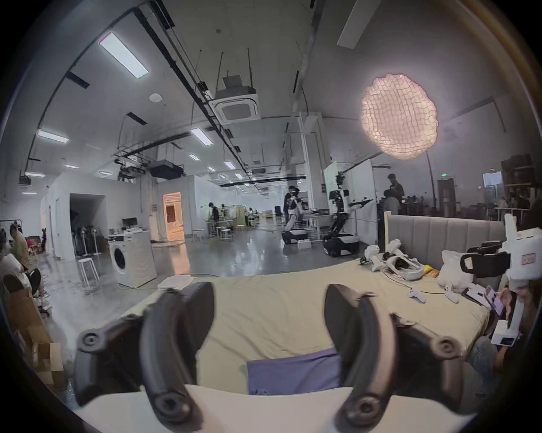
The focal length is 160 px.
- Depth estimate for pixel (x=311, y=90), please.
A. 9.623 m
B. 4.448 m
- B. 4.448 m
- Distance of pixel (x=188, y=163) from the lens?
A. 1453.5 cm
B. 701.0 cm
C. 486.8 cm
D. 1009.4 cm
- B. 701.0 cm
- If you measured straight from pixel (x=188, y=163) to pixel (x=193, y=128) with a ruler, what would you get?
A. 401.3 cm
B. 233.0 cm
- A. 401.3 cm
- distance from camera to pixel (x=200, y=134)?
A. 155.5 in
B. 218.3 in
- A. 155.5 in
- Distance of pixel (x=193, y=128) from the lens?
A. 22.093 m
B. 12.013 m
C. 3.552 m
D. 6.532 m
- C. 3.552 m
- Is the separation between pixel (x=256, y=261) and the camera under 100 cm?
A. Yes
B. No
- B. No
